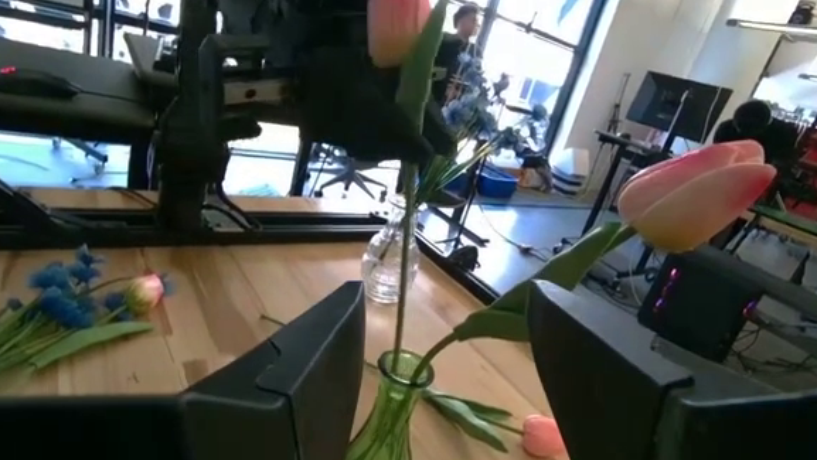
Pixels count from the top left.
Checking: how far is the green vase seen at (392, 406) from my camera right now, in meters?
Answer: ~0.284 m
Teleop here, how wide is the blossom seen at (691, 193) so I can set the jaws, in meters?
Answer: ~0.027 m
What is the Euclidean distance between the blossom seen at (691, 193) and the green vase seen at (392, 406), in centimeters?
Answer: ~21.1 cm
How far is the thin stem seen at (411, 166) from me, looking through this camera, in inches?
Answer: ~9.9 in
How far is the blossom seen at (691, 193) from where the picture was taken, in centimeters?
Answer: ~14.6 cm
